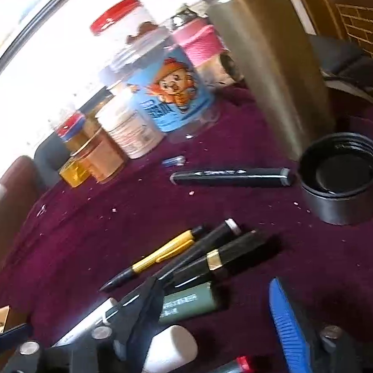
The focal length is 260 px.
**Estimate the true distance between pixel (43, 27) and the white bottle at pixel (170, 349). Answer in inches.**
75.8

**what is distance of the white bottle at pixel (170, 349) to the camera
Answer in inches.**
5.2

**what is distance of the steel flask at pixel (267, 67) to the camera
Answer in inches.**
6.9

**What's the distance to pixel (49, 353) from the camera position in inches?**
2.5

